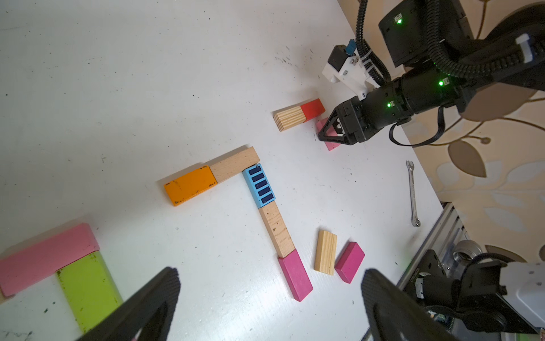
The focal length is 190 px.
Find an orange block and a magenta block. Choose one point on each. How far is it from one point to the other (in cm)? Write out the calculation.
Orange block: pixel (182, 188), depth ≈ 23.5 cm
Magenta block: pixel (347, 266), depth ≈ 31.7 cm
Gap in the image plane ≈ 26.9 cm
Depth gap = 31.7 − 23.5 = 8.2 cm
Total distance = √(gap in the image plane² + depth gap²) = √(26.9² + 8.2²) = 28.1 cm
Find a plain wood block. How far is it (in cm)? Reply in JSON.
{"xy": [269, 212], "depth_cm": 28.0}
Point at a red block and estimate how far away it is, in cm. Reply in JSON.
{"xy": [313, 109], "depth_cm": 38.1}
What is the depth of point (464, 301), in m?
0.32
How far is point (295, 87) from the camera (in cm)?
39.4
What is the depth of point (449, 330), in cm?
33.6
